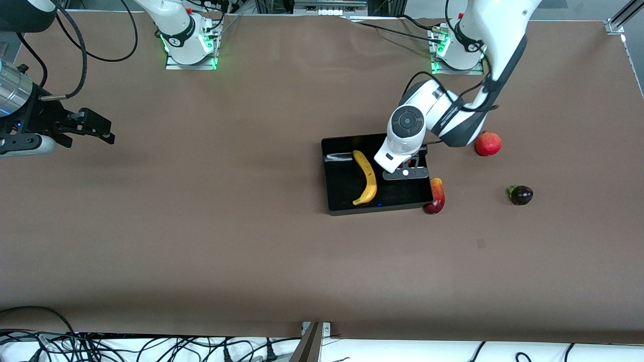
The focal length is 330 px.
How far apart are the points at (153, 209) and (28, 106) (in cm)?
60.3
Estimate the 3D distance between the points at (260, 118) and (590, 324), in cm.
122.9
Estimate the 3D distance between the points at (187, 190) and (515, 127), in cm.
117.0
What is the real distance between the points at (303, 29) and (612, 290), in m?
1.374
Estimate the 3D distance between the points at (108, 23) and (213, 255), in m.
1.053
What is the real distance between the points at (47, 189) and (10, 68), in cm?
80.6
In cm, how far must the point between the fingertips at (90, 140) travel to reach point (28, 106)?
16.3
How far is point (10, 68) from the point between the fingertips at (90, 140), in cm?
22.0
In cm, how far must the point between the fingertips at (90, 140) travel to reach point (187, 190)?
43.9
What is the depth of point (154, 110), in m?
1.202
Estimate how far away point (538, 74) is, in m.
1.249
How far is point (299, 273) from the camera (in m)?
1.017
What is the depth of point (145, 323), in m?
0.968
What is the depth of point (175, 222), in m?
1.069
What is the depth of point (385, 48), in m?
1.277
